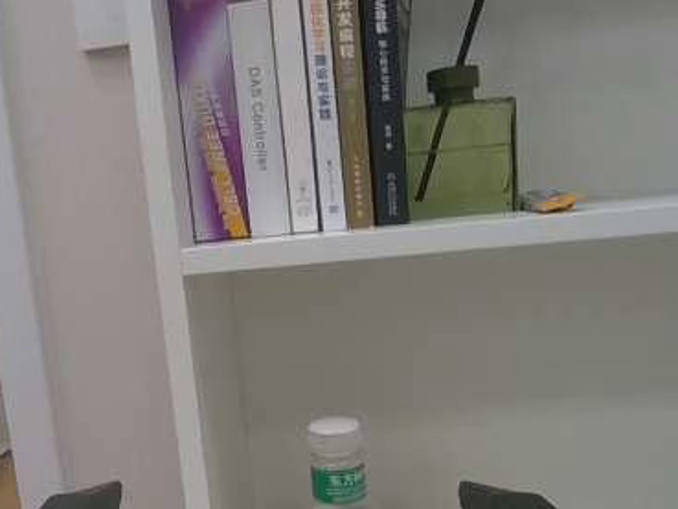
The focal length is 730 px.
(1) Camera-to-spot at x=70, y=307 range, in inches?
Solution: Approximately 29 in.
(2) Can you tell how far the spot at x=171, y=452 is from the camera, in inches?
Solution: Looks like 29 in.
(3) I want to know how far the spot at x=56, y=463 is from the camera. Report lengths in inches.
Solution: Depth: 29 in.
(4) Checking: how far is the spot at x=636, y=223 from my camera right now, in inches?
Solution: Approximately 19 in.
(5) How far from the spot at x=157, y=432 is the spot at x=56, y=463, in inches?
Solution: About 5 in apart.
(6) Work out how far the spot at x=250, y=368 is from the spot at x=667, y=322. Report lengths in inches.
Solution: Just about 16 in.
